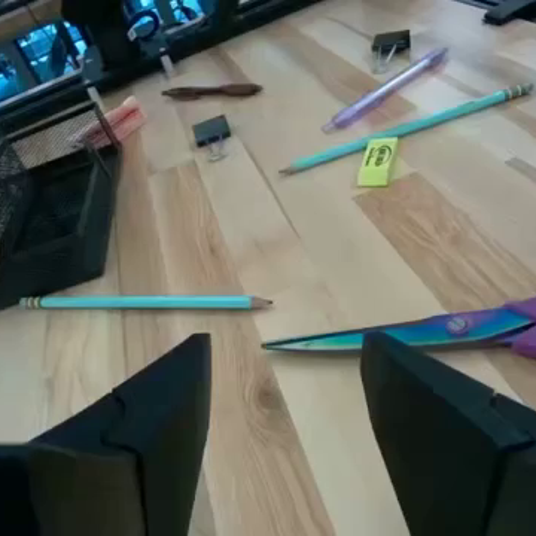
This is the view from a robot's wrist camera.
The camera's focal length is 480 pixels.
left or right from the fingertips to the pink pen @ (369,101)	right
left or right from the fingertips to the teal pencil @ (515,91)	right
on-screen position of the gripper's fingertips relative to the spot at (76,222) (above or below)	below
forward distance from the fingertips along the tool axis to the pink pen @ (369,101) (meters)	0.327
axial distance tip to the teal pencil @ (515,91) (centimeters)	27.1
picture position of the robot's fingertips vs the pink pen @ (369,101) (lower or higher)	lower
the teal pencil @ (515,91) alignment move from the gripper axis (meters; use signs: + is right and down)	0.182, -0.061
